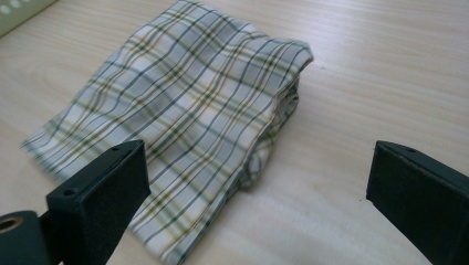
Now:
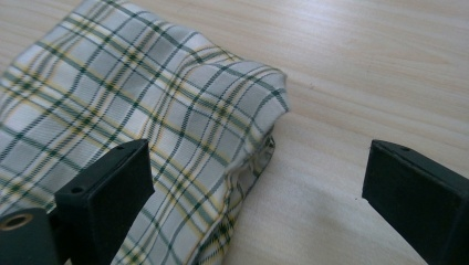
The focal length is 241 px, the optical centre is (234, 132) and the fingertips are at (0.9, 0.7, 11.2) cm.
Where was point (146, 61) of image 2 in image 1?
[216, 38]
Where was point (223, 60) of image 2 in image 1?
[268, 38]
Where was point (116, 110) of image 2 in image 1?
[195, 68]
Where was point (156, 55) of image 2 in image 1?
[223, 36]
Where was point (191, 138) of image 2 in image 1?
[247, 82]
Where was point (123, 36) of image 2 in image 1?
[203, 23]
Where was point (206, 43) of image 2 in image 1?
[255, 29]
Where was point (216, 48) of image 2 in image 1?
[262, 32]
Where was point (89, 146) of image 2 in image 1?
[176, 88]
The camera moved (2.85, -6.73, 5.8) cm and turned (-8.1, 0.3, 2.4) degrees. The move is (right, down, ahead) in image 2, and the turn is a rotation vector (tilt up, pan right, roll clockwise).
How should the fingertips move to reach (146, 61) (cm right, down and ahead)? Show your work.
Match in image 1: (216, 38)
Lens distortion: small
With the camera's turn undone = (216, 38) rotated by (8.1, -0.3, -2.4) degrees = (208, -3)
Disparity in y = -3 - 61 = -64 px
Pixels from centre = -3 - 132 = -135 px
Depth = (focal length · move down - pixels from centre · move ahead) / disparity = (241 · (-6.73) - (-135) · 5.8) / (-64) = (-1621.93 - (-783)) / (-64) = -838.93 / (-64) = 13.1 cm
Right of the camera = (x - centre x) · depth / focal length = (146 - 234) · 13.1 / 241 = -4.8 cm
Down from the camera = (y - centre y) · depth / focal length = (61 - 132) · 13.1 / 241 = -3.9 cm
From the fingertips = (right, down, depth) - fingertips = (-4.8, -3.9, 13.1) - (0.9, 0.7, 11.2) = (-5.7, -4.6, 1.9) cm
Between the fingers? no
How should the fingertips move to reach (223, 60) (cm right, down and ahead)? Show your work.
Match in image 1: (268, 38)
Lens distortion: small
With the camera's turn undone = (268, 38) rotated by (8.1, -0.3, -2.4) degrees = (264, -5)
Disparity in y = -5 - 60 = -65 px
Pixels from centre = -5 - 132 = -137 px
Depth = (focal length · move down - pixels from centre · move ahead) / disparity = (241 · (-6.73) - (-137) · 5.8) / (-65) = (-1621.93 - (-794.6)) / (-65) = -827.33 / (-65) = 12.7 cm
Right of the camera = (x - centre x) · depth / focal length = (223 - 234) · 12.7 / 241 = -0.6 cm
Down from the camera = (y - centre y) · depth / focal length = (60 - 132) · 12.7 / 241 = -3.8 cm
From the fingertips = (right, down, depth) - fingertips = (-0.6, -3.8, 12.7) - (0.9, 0.7, 11.2) = (-1.5, -4.5, 1.5) cm
Between the fingers? no
